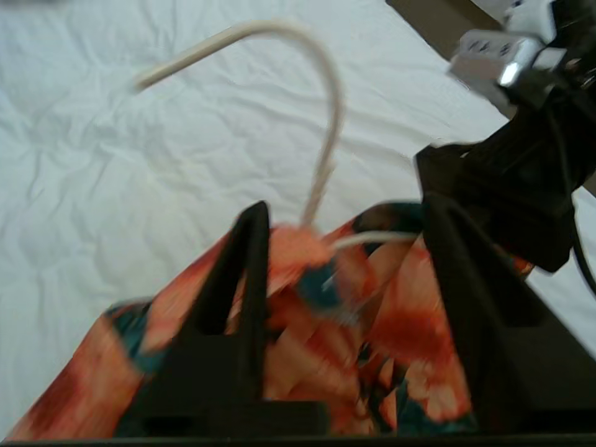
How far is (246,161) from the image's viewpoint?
1.934 ft

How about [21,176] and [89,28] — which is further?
[89,28]

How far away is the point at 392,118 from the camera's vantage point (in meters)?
0.650

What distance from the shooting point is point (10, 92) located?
0.613 m

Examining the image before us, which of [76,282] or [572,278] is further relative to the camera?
[572,278]

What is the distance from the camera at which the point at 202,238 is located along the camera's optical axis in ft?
1.720

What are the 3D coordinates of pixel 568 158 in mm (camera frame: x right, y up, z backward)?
(150, 36, -217)

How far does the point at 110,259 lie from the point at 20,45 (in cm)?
42.8

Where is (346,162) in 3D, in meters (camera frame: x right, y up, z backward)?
(0.072, 0.090, -0.601)

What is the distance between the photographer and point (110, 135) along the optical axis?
0.591 metres

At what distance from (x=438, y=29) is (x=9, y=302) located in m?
1.704

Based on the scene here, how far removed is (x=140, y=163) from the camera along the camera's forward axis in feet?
1.876

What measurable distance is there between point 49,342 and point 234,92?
431 millimetres

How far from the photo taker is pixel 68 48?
0.672 m

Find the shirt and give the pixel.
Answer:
(298, 323)

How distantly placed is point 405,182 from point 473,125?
7.14 inches

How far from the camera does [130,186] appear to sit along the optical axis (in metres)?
0.552

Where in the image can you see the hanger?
(335, 124)

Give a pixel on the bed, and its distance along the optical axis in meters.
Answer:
(38, 187), 0.540 meters

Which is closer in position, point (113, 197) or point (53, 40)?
point (113, 197)
